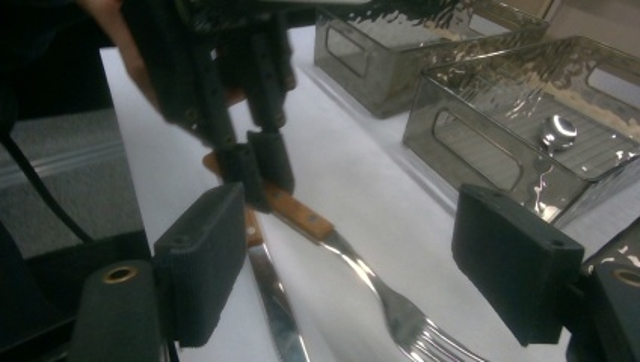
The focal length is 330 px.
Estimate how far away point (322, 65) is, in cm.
42.1
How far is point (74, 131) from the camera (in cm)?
127.4
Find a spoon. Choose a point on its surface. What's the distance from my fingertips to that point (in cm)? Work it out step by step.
Where the fingertips would meet: pixel (345, 200), depth ~ 11.2 cm
Spoon: pixel (559, 131), depth ~ 33.6 cm
Ahead = object depth - fingertip depth = 33.6 - 11.2 = 22.4 cm
Right of the fingertips ~ 23.8 cm
Down from the fingertips ~ -5.7 cm
Distance = sqrt(ahead**2 + right**2 + down**2) = sqrt(22.4**2 + 23.8**2 + (-5.7)**2) = 33.2 cm
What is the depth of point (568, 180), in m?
0.20
